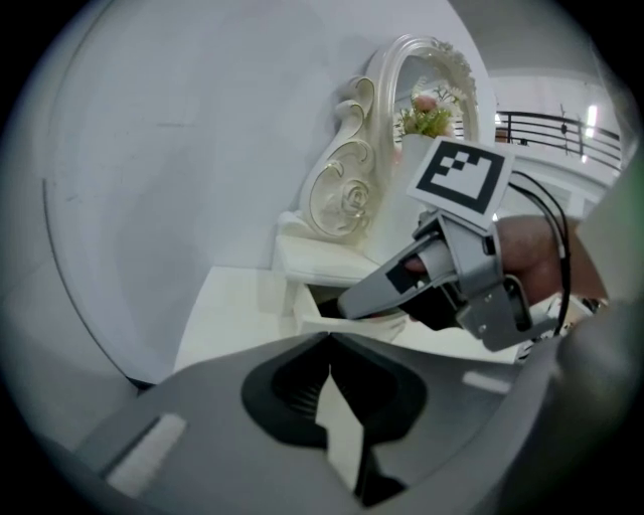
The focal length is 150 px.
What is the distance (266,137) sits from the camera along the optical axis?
0.21 metres

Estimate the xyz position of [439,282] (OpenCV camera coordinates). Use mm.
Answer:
(82, 18, 94)

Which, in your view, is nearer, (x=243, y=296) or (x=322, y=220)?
(x=243, y=296)

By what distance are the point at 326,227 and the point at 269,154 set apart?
0.17 m

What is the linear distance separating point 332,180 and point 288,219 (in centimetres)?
10.3

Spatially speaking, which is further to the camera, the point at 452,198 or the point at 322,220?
the point at 322,220

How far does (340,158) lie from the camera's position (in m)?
0.24

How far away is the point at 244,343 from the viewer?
154mm

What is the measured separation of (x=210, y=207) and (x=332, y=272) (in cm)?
24.1

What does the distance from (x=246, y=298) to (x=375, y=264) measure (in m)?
0.22

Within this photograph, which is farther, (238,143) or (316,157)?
(316,157)

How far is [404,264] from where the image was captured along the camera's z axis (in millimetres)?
109

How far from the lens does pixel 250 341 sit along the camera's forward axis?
0.16m

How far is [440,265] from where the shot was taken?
0.304 feet

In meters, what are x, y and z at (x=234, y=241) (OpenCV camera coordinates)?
(-0.173, -0.029, 0.265)

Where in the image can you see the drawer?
[318,300]

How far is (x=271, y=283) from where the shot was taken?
27.1cm

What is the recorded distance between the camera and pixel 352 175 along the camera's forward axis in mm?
258
